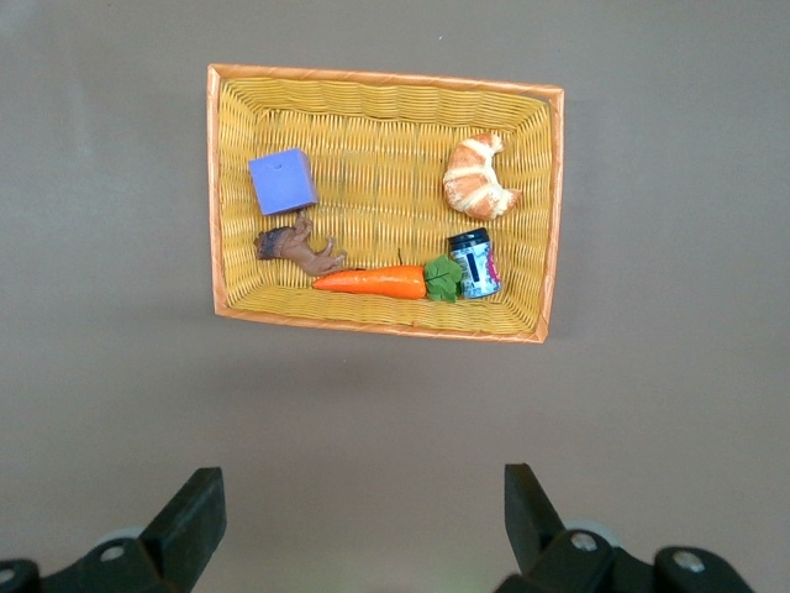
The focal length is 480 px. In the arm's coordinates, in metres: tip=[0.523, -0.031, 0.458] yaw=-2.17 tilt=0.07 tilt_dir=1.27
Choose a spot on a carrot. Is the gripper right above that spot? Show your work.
Carrot: at (396, 281)
Going straight down, the gripper lands at: (409, 298)
Error right in the picture ≈ -0.015 m
Error up in the picture ≈ 0.022 m
Picture right, in the arm's axes = (cos(yaw), sin(yaw)) = (cos(-2.17), sin(-2.17)) = (-0.564, -0.826)
Picture up, in the arm's axes = (-sin(yaw), cos(yaw)) = (0.826, -0.564)
Move = error right * picture right + error up * picture up = -0.015 * (-0.564, -0.826) + 0.022 * (0.826, -0.564) = (0.027, 0.000) m
Target = tip + move = (0.523, -0.031) + (0.027, 0.000) = (0.550, -0.031) m
Length of the move = sqrt(0.027^2 + 0.000^2) = 0.027 m
Lined up (within 0.02 m)? 0.027 >= 0.02, so no
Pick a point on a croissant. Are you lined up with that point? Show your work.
Croissant: at (475, 194)
Going straight down, the gripper lands at: (409, 298)
Error right in the picture ≈ 0.079 m
Error up in the picture ≈ 0.123 m
Picture right, in the arm's axes = (cos(yaw), sin(yaw)) = (cos(-2.17), sin(-2.17)) = (-0.564, -0.826)
Picture up, in the arm's axes = (-sin(yaw), cos(yaw)) = (0.826, -0.564)
Move = error right * picture right + error up * picture up = 0.079 * (-0.564, -0.826) + 0.123 * (0.826, -0.564) = (0.057, -0.135) m
Target = tip + move = (0.523, -0.031) + (0.057, -0.135) = (0.580, -0.166) m
Length of the move = sqrt(0.057^2 + (-0.135)^2) = 0.147 m
Lined up (within 0.02 m)? 0.147 >= 0.02, so no
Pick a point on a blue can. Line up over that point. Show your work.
Blue can: at (470, 247)
Going straight down, the gripper lands at: (409, 298)
Error right in the picture ≈ 0.074 m
Error up in the picture ≈ 0.062 m
Picture right, in the arm's axes = (cos(yaw), sin(yaw)) = (cos(-2.17), sin(-2.17)) = (-0.564, -0.826)
Picture up, in the arm's axes = (-sin(yaw), cos(yaw)) = (0.826, -0.564)
Move = error right * picture right + error up * picture up = 0.074 * (-0.564, -0.826) + 0.062 * (0.826, -0.564) = (0.009, -0.096) m
Target = tip + move = (0.523, -0.031) + (0.009, -0.096) = (0.532, -0.127) m
Length of the move = sqrt(0.009^2 + (-0.096)^2) = 0.096 m
Already lined up (within 0.02 m)? 0.096 >= 0.02, so no
